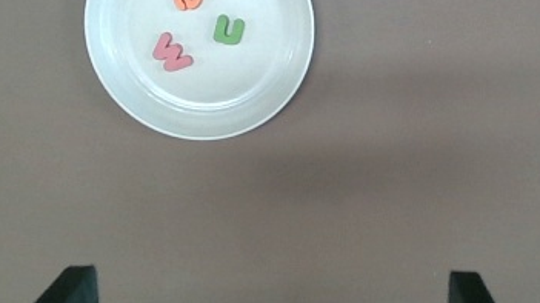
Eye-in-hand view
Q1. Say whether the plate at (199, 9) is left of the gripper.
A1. yes

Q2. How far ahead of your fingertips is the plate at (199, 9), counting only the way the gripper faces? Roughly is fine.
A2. 38 cm.

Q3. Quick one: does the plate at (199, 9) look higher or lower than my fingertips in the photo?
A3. Higher.

